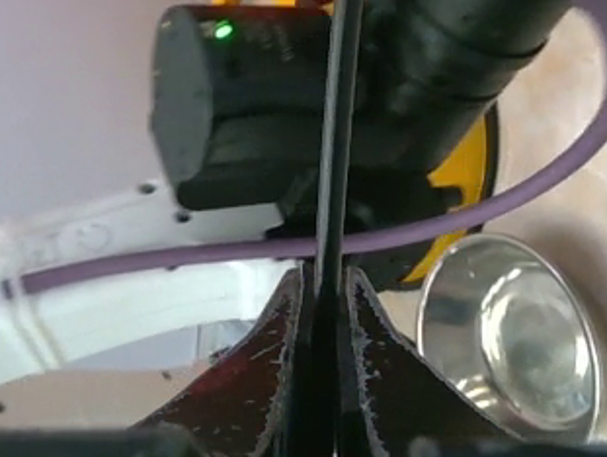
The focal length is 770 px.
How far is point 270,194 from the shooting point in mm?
282

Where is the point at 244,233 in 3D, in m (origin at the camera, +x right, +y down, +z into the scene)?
(-0.022, 0.002, 0.298)

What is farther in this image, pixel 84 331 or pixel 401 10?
pixel 84 331

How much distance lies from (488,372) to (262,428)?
1.403 ft

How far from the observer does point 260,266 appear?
0.982 ft

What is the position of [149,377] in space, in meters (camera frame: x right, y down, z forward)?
(-0.090, 0.087, 0.462)

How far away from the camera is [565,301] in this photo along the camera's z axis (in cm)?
42.5

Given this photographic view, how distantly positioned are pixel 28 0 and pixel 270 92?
0.52 m

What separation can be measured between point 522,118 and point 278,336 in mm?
376

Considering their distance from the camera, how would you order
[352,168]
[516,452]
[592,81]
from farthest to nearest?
1. [592,81]
2. [352,168]
3. [516,452]

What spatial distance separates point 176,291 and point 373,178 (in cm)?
8.8

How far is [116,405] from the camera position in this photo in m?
0.44

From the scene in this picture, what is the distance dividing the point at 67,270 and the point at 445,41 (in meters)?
0.16

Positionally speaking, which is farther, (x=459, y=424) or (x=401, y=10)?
(x=401, y=10)

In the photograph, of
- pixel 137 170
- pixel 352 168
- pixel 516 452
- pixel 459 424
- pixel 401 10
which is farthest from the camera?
pixel 137 170

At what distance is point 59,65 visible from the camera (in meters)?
0.70

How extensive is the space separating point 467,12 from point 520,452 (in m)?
0.21

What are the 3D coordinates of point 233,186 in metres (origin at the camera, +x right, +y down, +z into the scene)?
(-0.024, -0.015, 0.264)

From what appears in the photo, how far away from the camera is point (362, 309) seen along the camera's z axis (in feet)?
0.39

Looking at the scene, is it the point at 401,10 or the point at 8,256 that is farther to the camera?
the point at 8,256

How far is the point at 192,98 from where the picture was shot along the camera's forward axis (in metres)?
0.23

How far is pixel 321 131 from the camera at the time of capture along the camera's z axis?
246mm

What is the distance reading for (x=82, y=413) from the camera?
0.42 metres
